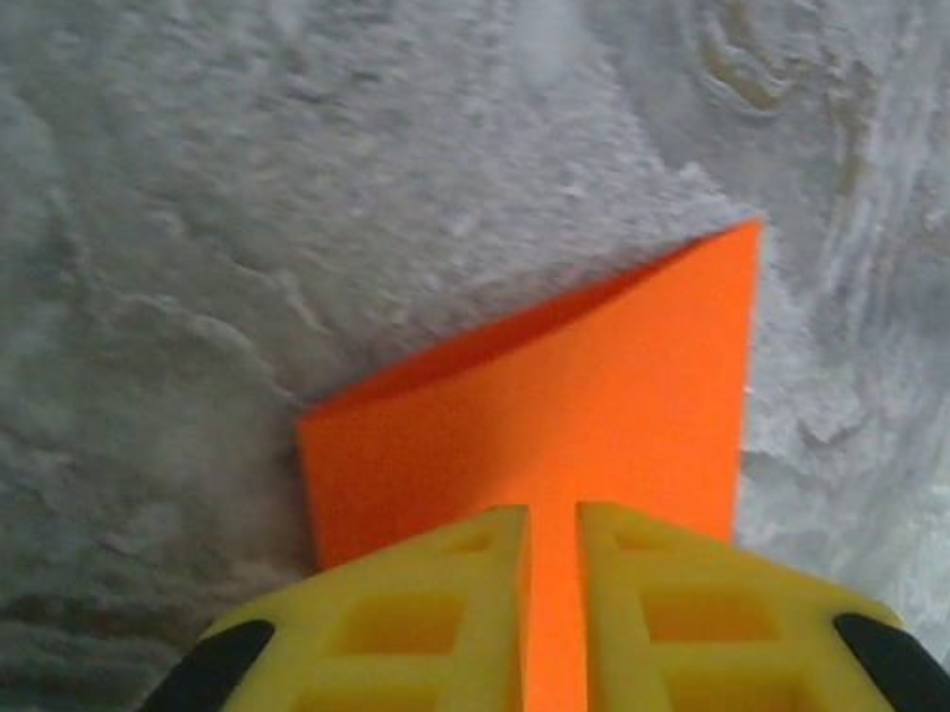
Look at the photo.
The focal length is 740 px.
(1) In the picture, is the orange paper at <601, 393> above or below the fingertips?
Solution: Above.
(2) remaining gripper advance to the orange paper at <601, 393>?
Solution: 0.032 metres.
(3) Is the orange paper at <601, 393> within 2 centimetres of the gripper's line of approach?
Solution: Yes.
